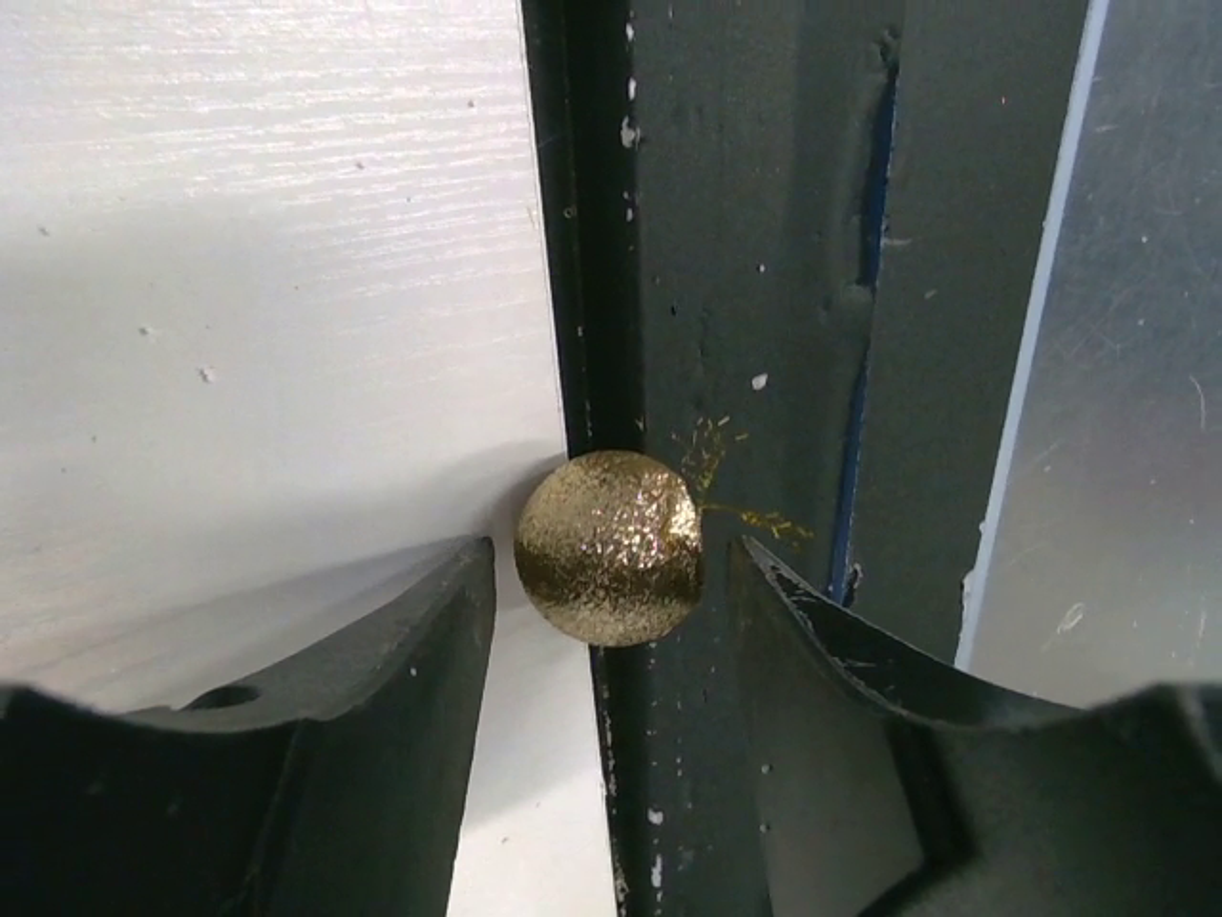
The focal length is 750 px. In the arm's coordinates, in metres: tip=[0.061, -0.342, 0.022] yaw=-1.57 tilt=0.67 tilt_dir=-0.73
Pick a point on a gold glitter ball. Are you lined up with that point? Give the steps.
Gold glitter ball: at (608, 526)
Spot straight below the gripper: (608, 553)
Gap right in the picture ≈ -0.003 m
Gap up in the picture ≈ 0.010 m
Picture right, in the arm's axes = (cos(yaw), sin(yaw)) = (cos(-1.57), sin(-1.57)) = (0.001, -1.000)
Picture up, in the arm's axes = (-sin(yaw), cos(yaw)) = (1.000, 0.001)
Move = gap right × picture right + gap up × picture up = -0.003 × (0.001, -1.000) + 0.010 × (1.000, 0.001) = (0.010, 0.003) m
Target = tip + move = (0.061, -0.342) + (0.010, 0.003) = (0.071, -0.339) m
Length of the move = √(0.010² + 0.003²) = 0.010 m
Lined up (within 0.02 m)? 0.010 < 0.02, so yes
